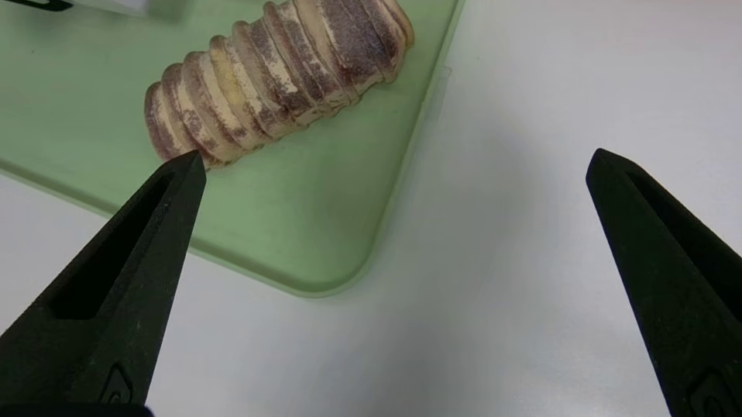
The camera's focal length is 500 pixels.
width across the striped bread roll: 64 mm.
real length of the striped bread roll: 148 mm.
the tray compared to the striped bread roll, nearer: The striped bread roll.
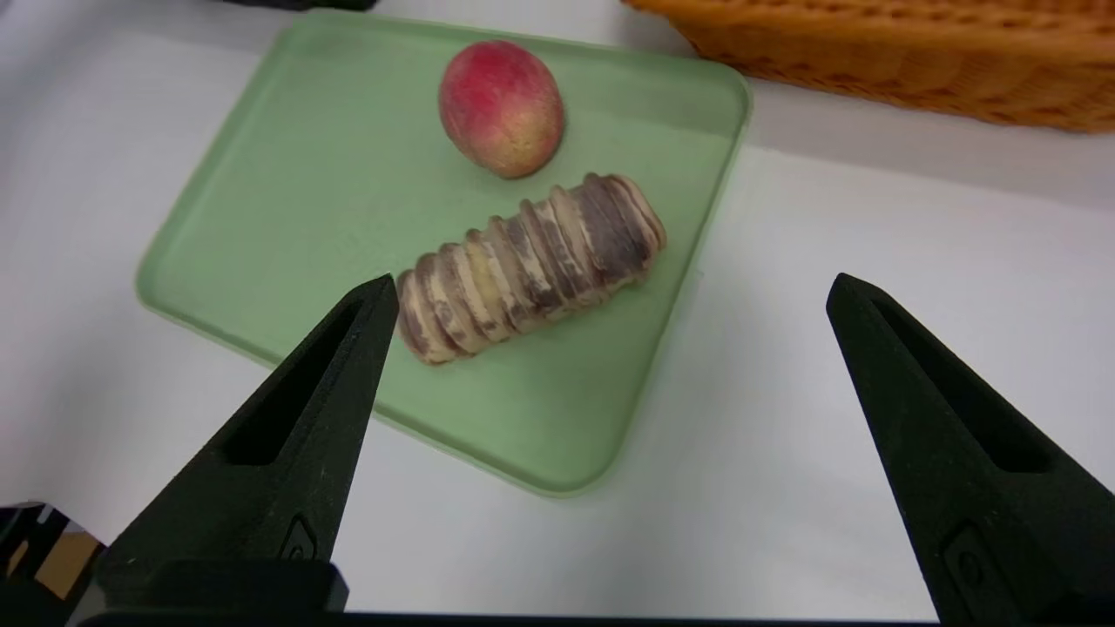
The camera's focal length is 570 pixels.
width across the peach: 73 mm.
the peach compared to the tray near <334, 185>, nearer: The peach.
